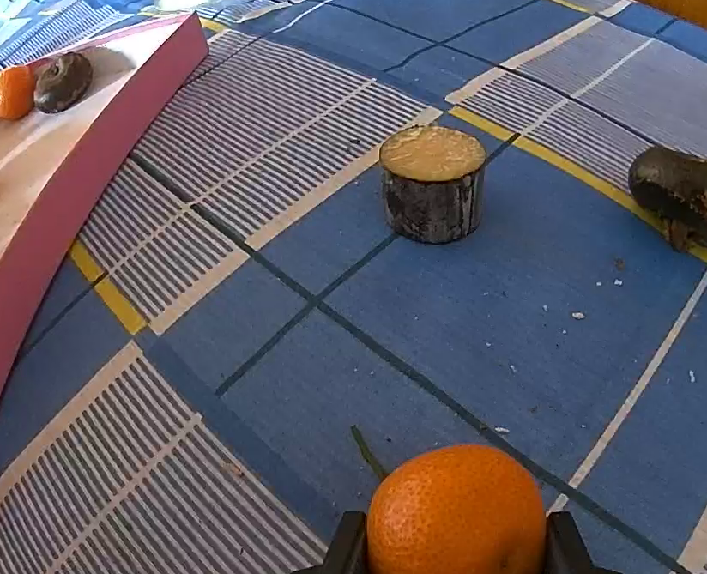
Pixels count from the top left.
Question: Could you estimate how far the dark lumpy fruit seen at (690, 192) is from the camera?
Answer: Looks like 0.142 m.

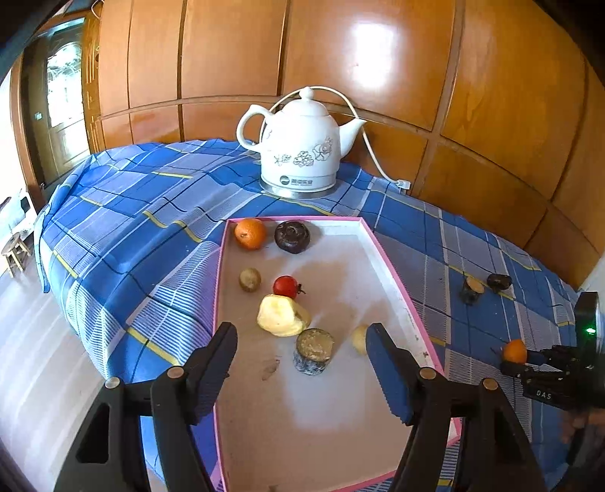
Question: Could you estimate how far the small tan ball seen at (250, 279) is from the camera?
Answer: Looks like 0.232 m.

